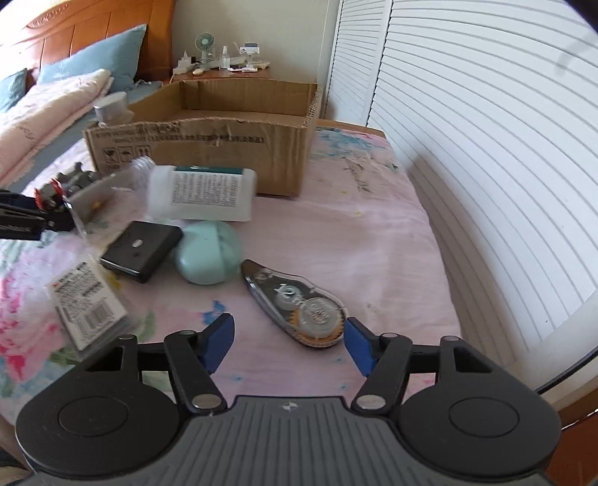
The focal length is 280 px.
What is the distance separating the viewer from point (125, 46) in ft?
2.744

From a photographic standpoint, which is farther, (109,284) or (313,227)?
(313,227)

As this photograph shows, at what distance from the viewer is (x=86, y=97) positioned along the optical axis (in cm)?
73.0

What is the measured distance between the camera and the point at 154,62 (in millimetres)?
1006

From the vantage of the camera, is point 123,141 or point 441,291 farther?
point 123,141

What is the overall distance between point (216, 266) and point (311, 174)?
183 millimetres

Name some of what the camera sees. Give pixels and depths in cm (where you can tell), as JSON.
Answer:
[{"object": "black box", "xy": [140, 254], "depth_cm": 18.3}, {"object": "white labelled bottle", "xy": [202, 194], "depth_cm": 19.7}, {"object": "open cardboard box", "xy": [209, 149], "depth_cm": 23.8}, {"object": "barcoded blister pack", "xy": [88, 303], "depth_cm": 16.1}, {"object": "clear correction tape dispenser", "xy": [295, 299]}, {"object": "mint-green case", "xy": [209, 258], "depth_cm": 18.8}]

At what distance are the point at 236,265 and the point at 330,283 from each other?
0.228 ft

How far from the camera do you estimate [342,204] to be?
0.901 feet

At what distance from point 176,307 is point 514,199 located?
39.4cm

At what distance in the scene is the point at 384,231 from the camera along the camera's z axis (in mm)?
247

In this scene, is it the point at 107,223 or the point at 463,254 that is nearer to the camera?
the point at 107,223

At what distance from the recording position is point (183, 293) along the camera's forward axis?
18.9 cm

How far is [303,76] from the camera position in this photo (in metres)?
1.331

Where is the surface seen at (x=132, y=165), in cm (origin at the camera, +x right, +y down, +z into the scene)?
(-14.4, -8.4, 21.8)

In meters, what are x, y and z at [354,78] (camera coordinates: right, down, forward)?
(0.251, -0.691, 0.908)

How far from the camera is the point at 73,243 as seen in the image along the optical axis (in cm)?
21.4

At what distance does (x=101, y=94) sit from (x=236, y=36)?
760mm
